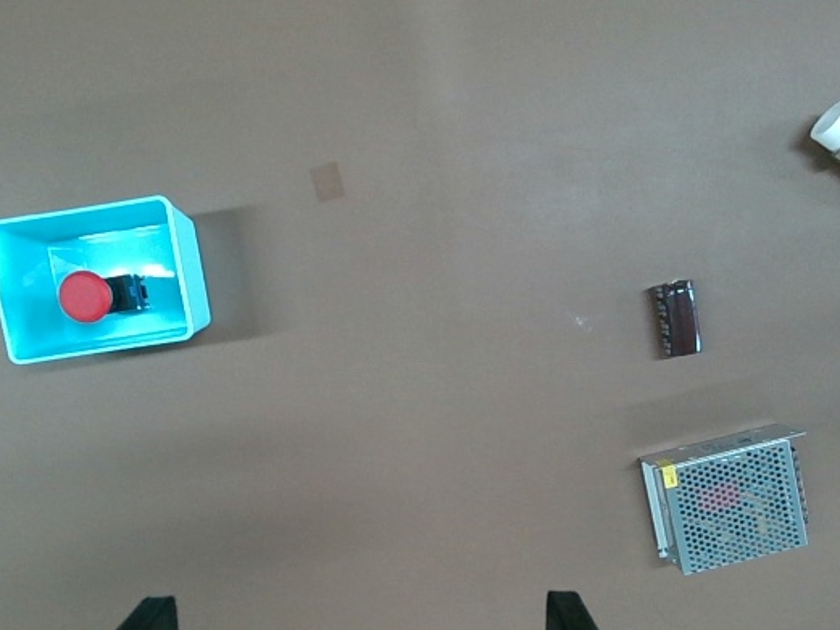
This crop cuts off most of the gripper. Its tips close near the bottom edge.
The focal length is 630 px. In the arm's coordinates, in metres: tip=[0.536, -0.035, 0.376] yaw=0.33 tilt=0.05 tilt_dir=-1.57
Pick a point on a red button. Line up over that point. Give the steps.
Red button: pixel (86, 297)
Spot straight below the gripper: (400, 384)
Gap right in the image ≈ -0.227 m
Gap up in the image ≈ 0.083 m
Image right, in the arm's axes = (cos(yaw), sin(yaw)) = (cos(0.33), sin(0.33)) = (0.946, 0.324)
Image up, in the arm's axes = (-sin(yaw), cos(yaw)) = (-0.324, 0.946)
Move = gap right * image right + gap up * image up = -0.227 * (0.946, 0.324) + 0.083 * (-0.324, 0.946) = (-0.242, 0.005) m
New position = tip + move = (0.536, -0.035) + (-0.242, 0.005) = (0.294, -0.030) m
Distance to move = sqrt((-0.242)^2 + 0.005^2) = 0.242 m
Lined up to begin with (within 0.02 m)? 0.242 >= 0.02, so no
